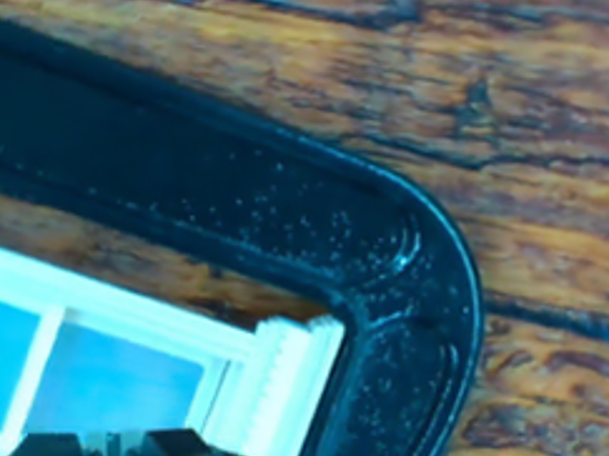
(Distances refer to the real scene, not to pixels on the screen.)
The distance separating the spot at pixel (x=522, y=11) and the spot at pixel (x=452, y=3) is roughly two centimetres.
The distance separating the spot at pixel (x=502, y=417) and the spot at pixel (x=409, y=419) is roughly four centimetres.
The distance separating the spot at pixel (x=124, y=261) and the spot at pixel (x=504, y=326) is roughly twelve centimetres.
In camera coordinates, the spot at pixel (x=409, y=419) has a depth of thirty-four centimetres.
